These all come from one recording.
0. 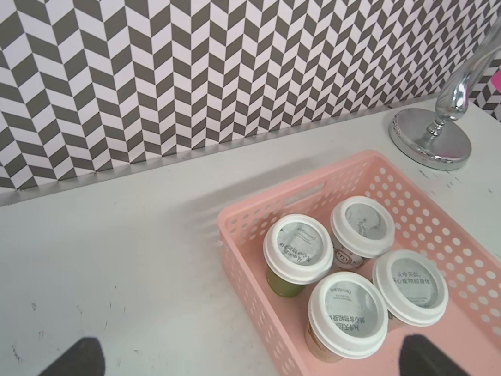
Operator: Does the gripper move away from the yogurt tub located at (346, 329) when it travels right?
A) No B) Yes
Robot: A
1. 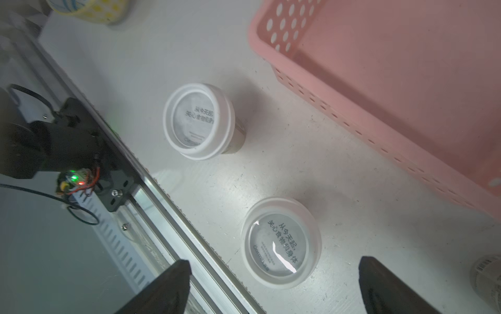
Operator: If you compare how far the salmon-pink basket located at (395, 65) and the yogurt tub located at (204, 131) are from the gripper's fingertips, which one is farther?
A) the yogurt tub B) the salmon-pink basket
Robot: B
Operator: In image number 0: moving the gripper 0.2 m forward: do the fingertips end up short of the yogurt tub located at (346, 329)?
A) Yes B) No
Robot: B
